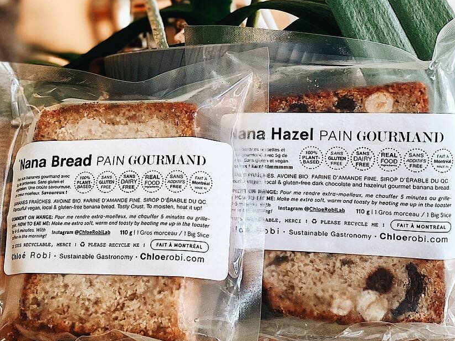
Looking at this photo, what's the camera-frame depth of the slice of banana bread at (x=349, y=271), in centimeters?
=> 48.2 centimeters.
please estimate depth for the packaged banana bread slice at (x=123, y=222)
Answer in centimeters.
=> 46.3 centimeters.
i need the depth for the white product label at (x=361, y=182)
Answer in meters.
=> 0.482 meters.
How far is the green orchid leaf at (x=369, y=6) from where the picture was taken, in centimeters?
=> 48.9 centimeters.
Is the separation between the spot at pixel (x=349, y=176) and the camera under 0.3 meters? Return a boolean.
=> False
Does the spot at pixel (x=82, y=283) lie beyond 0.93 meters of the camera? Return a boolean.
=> False
